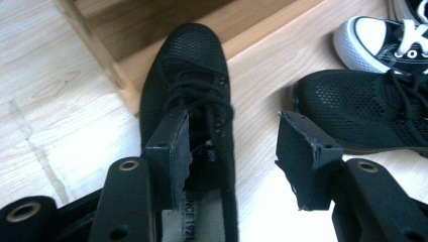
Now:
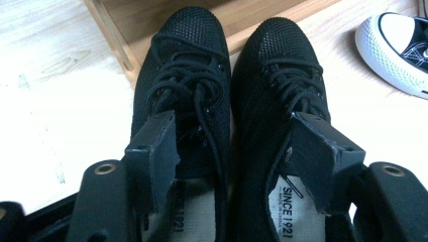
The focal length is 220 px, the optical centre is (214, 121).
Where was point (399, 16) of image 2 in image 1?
[372, 20]
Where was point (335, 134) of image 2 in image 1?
on the gripper
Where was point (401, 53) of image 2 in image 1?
[375, 55]
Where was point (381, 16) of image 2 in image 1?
[355, 20]
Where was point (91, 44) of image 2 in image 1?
[80, 64]
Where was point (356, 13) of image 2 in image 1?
[333, 15]
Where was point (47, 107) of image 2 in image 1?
[43, 132]
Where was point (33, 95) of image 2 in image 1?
[27, 121]
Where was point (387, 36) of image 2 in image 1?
[362, 40]
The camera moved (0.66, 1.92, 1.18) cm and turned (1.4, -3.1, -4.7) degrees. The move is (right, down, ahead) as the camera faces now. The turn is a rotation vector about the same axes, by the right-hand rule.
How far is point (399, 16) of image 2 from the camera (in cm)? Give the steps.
Match in image 1: (372, 20)
Lens distortion: small
Corrected for the turn = (372, 20) rotated by (-1.4, 3.1, 4.7) degrees = (397, 36)
Disparity in y = 36 - 16 = 20 px
Pixels from centre = 36 - 121 = -85 px
Depth = (focal length · move down - pixels from centre · move ahead) / disparity = (220 · 1.92 - (-85) · 1.18) / 20 = (422.4 - (-100.3)) / 20 = 522.7 / 20 = 26.1 cm
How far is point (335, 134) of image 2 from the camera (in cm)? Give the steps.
Match in image 1: it moves with the camera, so can't triangulate
Depth by eye ≈ 8.1 cm
